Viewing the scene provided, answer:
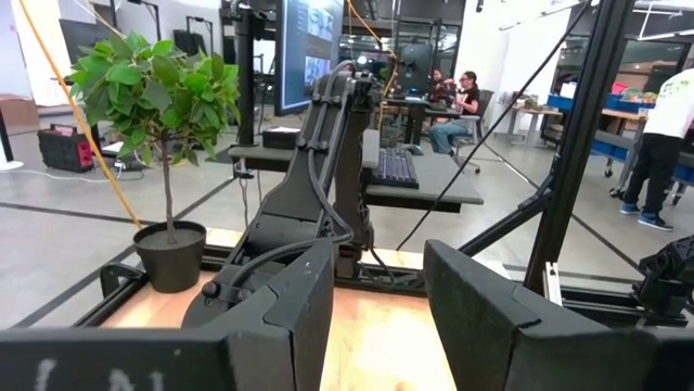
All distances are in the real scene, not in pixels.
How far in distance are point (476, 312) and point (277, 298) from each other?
4.1 cm

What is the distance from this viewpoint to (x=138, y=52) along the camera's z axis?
45.7 cm

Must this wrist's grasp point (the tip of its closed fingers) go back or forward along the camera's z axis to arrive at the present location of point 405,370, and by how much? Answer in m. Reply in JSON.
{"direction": "forward", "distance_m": 0.403}

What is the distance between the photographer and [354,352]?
53.7 cm

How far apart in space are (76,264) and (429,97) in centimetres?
334.5

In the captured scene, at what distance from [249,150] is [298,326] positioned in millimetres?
1090

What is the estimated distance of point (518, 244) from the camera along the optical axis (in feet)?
8.991

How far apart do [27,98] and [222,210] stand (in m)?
3.591

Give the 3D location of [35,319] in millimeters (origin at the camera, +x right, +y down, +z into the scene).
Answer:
(-1533, 589, 1695)

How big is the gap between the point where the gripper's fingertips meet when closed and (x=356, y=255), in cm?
59.0

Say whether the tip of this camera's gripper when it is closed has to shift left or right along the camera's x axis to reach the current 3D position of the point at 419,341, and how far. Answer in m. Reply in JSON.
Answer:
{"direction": "right", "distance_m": 0.103}

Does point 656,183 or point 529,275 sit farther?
point 656,183

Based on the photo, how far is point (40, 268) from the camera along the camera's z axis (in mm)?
2076

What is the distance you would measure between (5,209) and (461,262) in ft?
12.585

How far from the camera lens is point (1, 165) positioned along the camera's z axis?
11.482 ft

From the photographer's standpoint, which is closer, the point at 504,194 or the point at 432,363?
the point at 432,363

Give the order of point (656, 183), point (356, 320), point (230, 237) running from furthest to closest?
point (656, 183) → point (230, 237) → point (356, 320)

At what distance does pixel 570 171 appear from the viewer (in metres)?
0.580

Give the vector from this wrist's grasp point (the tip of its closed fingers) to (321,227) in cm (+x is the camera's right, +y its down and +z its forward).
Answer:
(-3.6, 0.7, 20.9)

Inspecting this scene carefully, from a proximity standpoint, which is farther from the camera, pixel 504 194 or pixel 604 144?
pixel 604 144

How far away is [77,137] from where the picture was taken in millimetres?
3515

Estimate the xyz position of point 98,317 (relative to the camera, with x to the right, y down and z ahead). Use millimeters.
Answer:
(-392, 185, 542)

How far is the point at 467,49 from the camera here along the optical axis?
550.6cm

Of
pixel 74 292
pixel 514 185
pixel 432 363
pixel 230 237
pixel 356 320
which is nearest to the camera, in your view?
pixel 432 363

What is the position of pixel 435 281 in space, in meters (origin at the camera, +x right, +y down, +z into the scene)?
(0.024, 0.023, 0.097)

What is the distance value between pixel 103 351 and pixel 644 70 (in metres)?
6.618

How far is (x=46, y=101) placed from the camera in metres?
4.698
